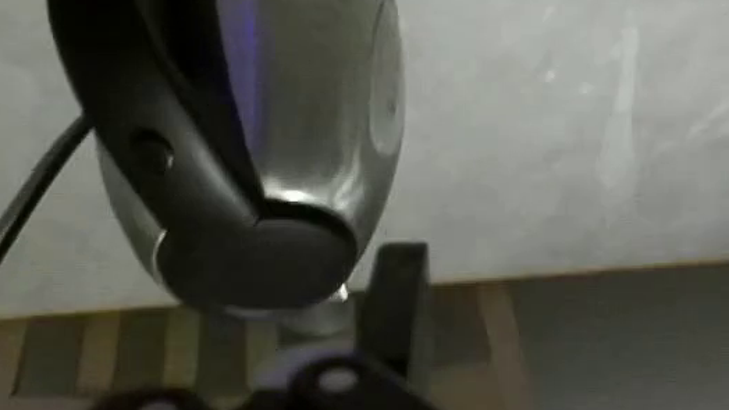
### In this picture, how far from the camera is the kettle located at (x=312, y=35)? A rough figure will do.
46 centimetres

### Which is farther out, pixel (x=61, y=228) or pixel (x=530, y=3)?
Pixel (x=61, y=228)

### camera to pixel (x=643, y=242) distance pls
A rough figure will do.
81 centimetres

